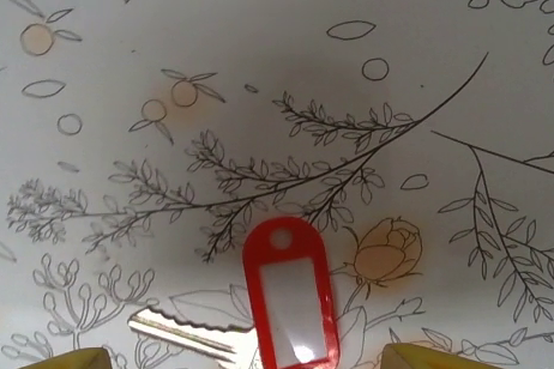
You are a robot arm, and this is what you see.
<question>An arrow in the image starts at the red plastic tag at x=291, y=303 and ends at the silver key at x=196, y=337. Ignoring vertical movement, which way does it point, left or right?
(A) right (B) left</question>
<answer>B</answer>
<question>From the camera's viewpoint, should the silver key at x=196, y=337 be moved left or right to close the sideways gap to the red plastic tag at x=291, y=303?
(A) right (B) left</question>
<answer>A</answer>
